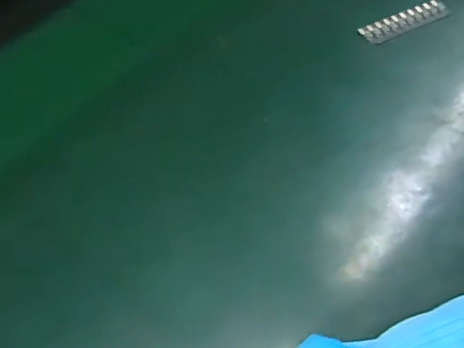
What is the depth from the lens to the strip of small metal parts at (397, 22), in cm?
53.6
